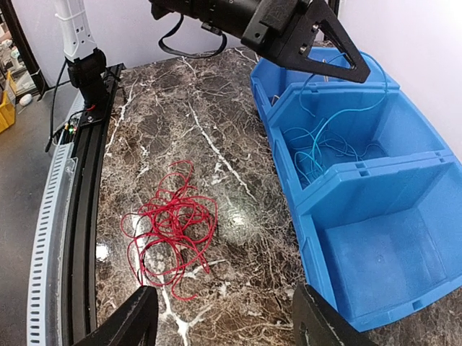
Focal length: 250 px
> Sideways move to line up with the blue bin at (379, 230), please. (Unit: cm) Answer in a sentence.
The TCP must translate sideways to align with the blue bin at (379, 230), by 21.9 centimetres to the right.
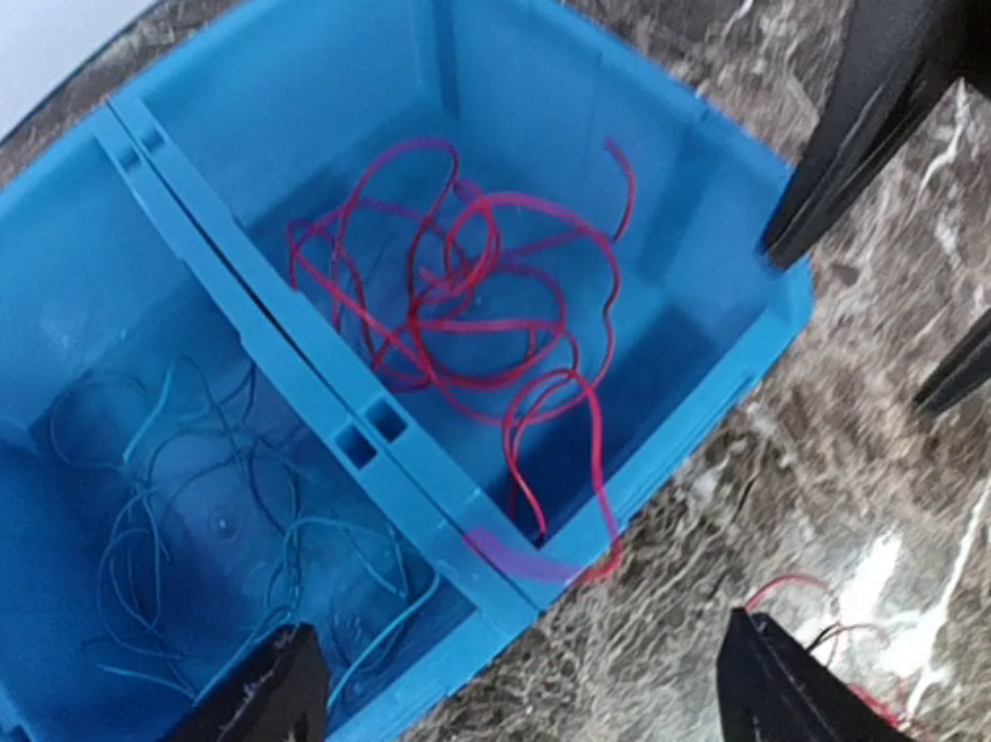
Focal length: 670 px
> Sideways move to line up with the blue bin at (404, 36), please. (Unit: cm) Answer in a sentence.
The TCP must translate sideways to align with the blue bin at (404, 36), by 5.5 centimetres to the left.
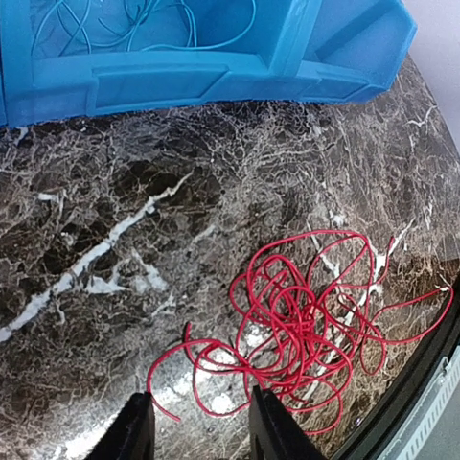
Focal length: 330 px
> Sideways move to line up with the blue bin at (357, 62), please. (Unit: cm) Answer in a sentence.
The TCP must translate sideways to align with the blue bin at (357, 62), by 15.0 centimetres to the right.
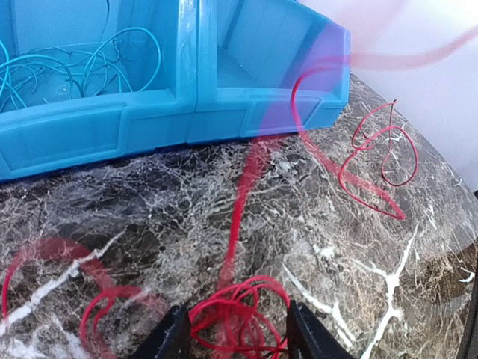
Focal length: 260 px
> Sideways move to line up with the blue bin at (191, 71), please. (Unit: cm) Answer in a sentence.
The TCP must translate sideways to align with the blue bin at (191, 71), by 2.5 centimetres to the left.
